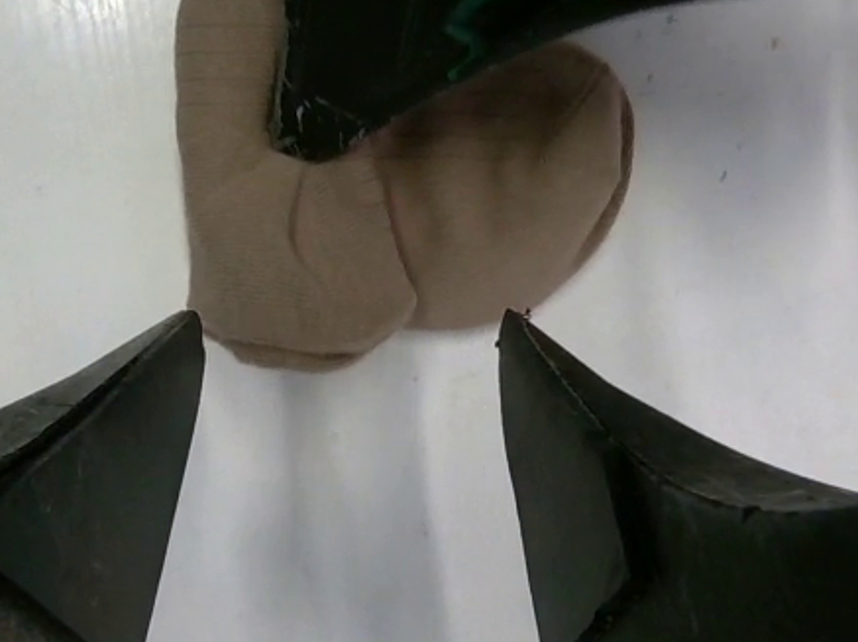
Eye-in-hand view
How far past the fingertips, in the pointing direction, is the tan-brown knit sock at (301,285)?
0.02 metres.
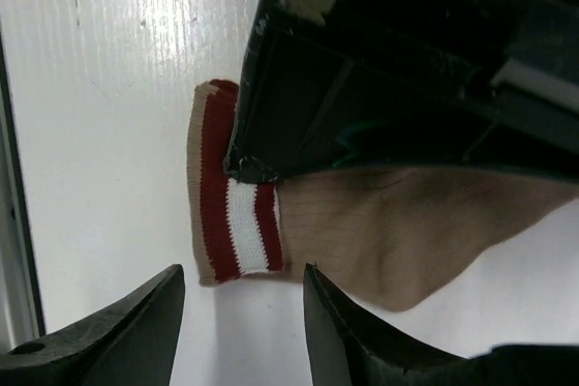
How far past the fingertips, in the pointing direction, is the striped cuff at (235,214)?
0.03 metres.
